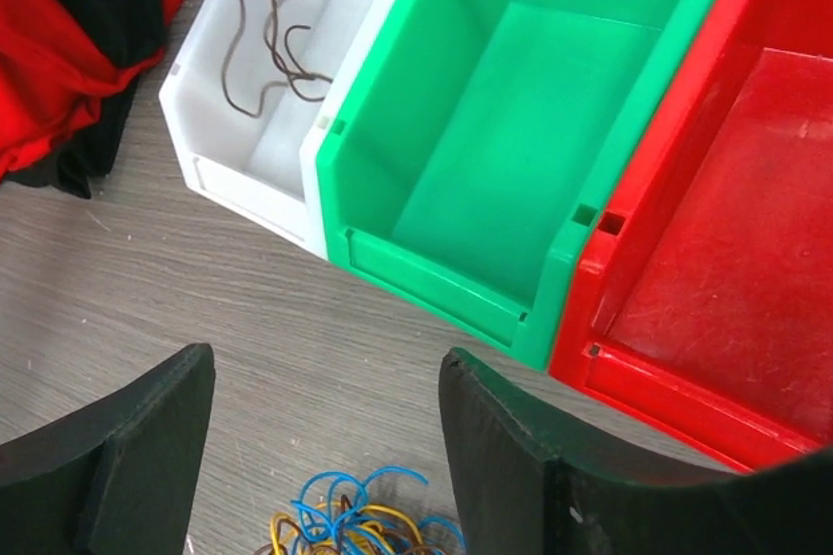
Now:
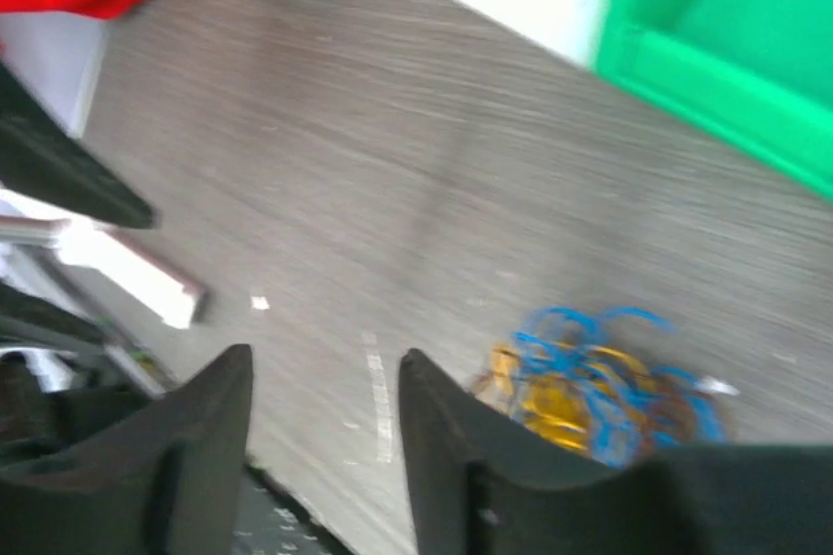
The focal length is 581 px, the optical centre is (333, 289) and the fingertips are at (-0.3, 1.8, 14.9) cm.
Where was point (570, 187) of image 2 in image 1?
[337, 356]
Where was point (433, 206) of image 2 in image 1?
[231, 383]
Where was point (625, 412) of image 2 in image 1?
out of view
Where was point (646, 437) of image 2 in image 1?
out of view
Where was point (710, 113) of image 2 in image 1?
[416, 293]
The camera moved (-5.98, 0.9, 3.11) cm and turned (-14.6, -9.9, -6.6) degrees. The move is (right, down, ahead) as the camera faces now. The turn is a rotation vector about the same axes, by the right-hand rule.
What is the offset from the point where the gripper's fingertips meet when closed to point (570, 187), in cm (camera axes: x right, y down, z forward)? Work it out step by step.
In image 1: (337, 356)
Lens distortion: small
With the camera's turn undone = (337, 356) rotated by (14.6, 9.9, 6.6) degrees = (440, 213)
Parallax in x = 440 − 570 = -130 px
Pixels from centre = 440 − 333 = 107 px
Depth = (focal length × move right − pixels from centre × move ahead) / parallax = (581 × (-5.98) − 107 × 3.11) / (-130) = (-3474.38 − 332.77) / (-130) = -3807.15 / (-130) = 29.3 cm
Right of the camera = (x − centre x) × depth / focal length = (570 − 333) × 29.3 / 581 = 12.0 cm
Down from the camera = (y − centre y) × depth / focal length = (187 − 289) × 29.3 / 581 = -5.1 cm
From the fingertips = (right, down, depth) − fingertips = (12.0, -5.1, 29.3) − (-0.3, 1.8, 14.9) = (12.3, -6.9, 14.4) cm
If I closed now, would that point be between the fingertips? no
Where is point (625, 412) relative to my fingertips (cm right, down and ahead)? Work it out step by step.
In image 1: out of view, so can't triangulate
Estimated depth ≈ 23.2 cm
Right of the camera = (x − centre x) × depth / focal length = (625 − 333) × 23.2 / 581 = 11.7 cm
Down from the camera = (y − centre y) × depth / focal length = (412 − 289) × 23.2 / 581 = 4.9 cm
From the fingertips = (right, down, depth) − fingertips = (11.7, 4.9, 23.2) − (-0.3, 1.8, 14.9) = (12.0, 3.1, 8.3) cm
If I closed now, would that point be between the fingertips? no
